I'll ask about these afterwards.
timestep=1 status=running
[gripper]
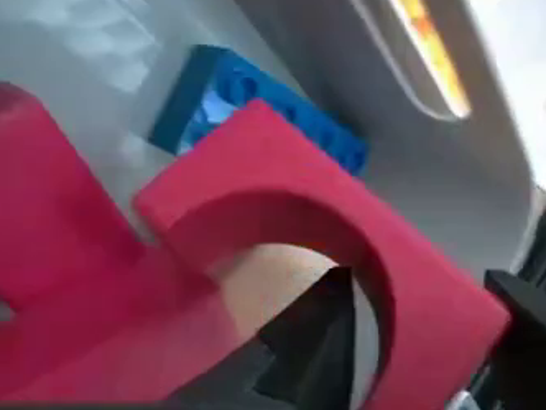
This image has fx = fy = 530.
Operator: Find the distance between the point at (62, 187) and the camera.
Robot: 11.6 centimetres
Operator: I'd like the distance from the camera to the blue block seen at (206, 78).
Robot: 14.6 centimetres
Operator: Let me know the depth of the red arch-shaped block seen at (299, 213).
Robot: 9.5 centimetres
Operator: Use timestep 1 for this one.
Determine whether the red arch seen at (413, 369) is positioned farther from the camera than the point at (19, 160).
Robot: no
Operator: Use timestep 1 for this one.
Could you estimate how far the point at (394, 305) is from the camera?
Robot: 8.3 centimetres
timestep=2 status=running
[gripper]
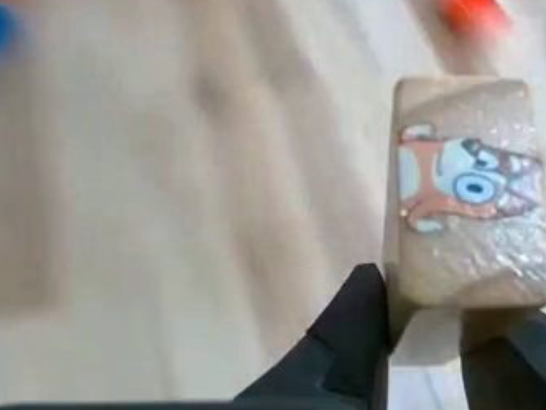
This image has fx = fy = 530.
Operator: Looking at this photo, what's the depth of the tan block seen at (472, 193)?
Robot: 7.0 centimetres
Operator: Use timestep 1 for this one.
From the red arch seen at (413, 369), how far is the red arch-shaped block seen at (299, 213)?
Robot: 3.3 centimetres
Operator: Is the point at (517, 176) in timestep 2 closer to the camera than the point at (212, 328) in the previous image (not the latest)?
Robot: yes
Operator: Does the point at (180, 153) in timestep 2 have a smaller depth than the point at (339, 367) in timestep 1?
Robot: no
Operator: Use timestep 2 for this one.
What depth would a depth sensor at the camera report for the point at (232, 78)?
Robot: 36.7 centimetres
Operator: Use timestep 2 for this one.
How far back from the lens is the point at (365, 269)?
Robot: 10.5 centimetres
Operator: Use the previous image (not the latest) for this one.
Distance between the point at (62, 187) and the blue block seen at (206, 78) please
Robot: 4.9 centimetres
